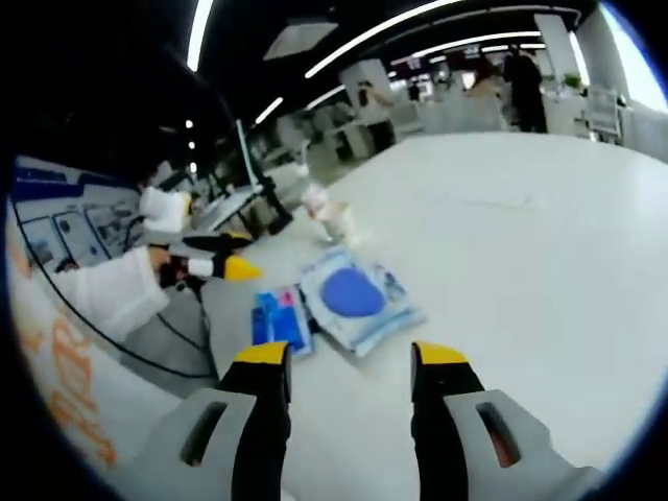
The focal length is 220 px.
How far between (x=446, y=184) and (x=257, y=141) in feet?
15.376

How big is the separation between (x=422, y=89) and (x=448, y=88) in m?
0.471

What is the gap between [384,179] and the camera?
694 millimetres

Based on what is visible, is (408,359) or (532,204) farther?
(532,204)

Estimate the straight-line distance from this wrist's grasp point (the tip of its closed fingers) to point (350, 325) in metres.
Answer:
0.143

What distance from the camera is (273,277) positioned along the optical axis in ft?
1.570

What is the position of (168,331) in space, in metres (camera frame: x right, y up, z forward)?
(-0.398, -0.196, 0.348)

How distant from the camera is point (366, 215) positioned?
532 mm

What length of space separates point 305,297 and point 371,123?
350.4 centimetres

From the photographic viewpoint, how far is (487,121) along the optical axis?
76.4 centimetres

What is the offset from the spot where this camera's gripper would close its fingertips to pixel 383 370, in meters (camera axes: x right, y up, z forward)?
(0.031, -0.087, 0.092)

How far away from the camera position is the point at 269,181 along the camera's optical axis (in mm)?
800

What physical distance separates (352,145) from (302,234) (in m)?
4.153

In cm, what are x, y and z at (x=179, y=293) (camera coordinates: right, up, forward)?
(-45.9, -13.6, 47.1)

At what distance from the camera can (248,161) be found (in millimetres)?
629

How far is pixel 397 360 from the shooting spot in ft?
0.731

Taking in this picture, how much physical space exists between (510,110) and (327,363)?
325.7 centimetres

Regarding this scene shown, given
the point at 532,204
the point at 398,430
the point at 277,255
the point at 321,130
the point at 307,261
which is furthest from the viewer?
the point at 321,130

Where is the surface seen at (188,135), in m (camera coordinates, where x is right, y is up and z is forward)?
(-2.971, 2.061, 3.013)

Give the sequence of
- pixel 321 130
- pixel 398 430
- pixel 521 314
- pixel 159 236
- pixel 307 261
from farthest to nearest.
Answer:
pixel 321 130
pixel 307 261
pixel 159 236
pixel 521 314
pixel 398 430

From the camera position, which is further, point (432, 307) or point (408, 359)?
point (432, 307)

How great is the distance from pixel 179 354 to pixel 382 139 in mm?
3837

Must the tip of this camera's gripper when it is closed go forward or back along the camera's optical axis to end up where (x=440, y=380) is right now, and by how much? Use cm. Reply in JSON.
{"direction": "back", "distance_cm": 6.0}

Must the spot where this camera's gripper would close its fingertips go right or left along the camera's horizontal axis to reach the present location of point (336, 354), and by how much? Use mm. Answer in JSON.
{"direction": "left", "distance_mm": 23}

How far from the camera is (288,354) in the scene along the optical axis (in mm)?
92

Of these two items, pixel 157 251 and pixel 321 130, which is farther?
pixel 321 130

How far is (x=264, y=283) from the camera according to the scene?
47.6 cm
